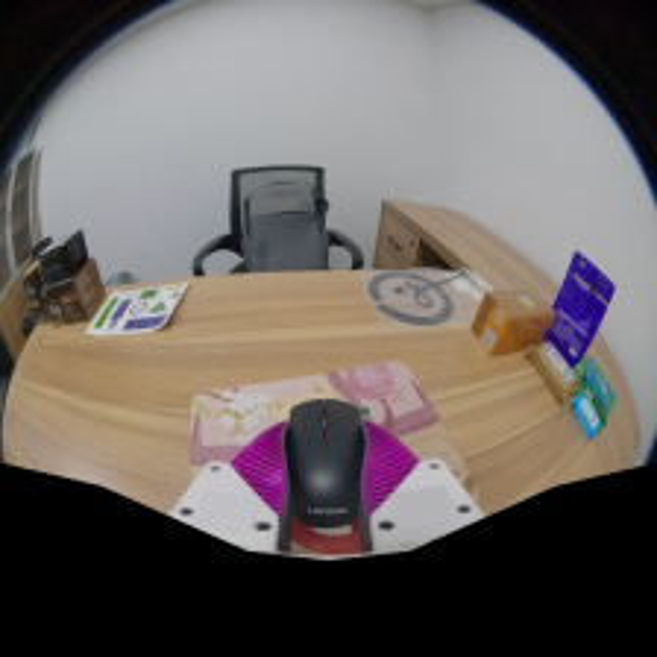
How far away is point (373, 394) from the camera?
0.27 meters

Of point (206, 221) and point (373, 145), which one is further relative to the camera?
point (206, 221)

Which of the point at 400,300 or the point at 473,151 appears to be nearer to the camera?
the point at 400,300

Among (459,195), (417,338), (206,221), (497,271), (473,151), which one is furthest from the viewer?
(206,221)

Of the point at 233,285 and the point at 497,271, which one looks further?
the point at 497,271

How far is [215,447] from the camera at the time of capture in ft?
0.68

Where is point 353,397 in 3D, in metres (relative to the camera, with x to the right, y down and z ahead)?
(0.026, 0.075, 0.269)

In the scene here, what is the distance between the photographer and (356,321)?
37.4 cm

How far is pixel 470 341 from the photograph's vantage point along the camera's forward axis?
0.36 metres

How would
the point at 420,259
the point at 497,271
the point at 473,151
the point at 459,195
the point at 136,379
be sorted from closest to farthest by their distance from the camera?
the point at 136,379
the point at 497,271
the point at 420,259
the point at 473,151
the point at 459,195

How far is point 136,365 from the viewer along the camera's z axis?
0.883 feet

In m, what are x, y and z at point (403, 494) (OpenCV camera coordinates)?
(0.028, 0.062, 0.078)

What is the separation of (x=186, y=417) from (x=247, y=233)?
85.9cm

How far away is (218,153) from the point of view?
1097mm

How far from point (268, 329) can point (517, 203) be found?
1.14 meters

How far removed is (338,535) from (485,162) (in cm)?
145.8

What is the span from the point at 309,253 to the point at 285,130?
833 mm

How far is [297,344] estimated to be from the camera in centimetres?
32.9

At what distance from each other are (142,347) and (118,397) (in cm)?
8.9

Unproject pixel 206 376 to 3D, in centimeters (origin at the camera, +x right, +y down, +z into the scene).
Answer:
(-14.4, 5.8, 27.4)

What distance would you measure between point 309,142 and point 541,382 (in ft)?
4.86

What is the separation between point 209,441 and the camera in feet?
0.69

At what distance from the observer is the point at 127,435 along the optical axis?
193 mm
